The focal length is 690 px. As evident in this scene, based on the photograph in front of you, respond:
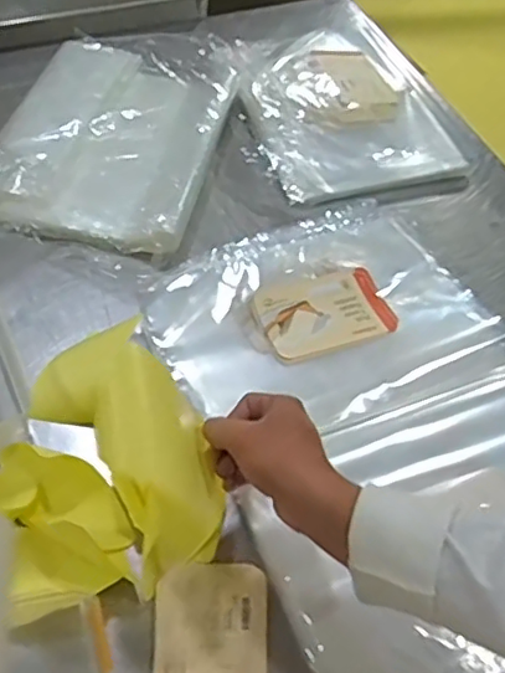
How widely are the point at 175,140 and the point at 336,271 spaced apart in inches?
10.15

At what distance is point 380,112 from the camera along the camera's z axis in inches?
36.89

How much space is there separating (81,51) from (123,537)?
2.280 ft

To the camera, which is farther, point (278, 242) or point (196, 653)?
point (278, 242)

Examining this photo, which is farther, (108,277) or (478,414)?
(108,277)

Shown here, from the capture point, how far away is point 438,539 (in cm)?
42.2

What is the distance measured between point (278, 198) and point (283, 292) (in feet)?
0.585

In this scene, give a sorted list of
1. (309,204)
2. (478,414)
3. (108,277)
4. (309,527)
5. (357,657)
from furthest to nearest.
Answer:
1. (309,204)
2. (108,277)
3. (478,414)
4. (357,657)
5. (309,527)

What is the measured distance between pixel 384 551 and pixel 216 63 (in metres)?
0.708

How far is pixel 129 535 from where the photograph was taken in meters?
0.581

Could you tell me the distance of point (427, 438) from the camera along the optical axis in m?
0.650

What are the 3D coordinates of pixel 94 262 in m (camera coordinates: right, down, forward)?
(-0.177, -0.082, 0.759)

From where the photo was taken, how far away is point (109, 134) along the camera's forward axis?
32.69 inches

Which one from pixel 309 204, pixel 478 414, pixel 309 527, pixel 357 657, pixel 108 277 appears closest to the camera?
pixel 309 527

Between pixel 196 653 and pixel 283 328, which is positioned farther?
pixel 283 328

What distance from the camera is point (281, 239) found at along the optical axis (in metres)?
0.785

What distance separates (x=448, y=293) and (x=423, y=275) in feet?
0.119

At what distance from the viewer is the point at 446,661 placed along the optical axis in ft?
1.734

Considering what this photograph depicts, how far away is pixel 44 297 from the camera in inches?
28.97

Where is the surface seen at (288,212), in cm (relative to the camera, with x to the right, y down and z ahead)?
(4.0, -14.7, 84.6)

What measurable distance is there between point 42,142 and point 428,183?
1.538 feet

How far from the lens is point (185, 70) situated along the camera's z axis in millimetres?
912

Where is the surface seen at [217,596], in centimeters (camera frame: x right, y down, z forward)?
(-2.9, 21.2, 55.7)
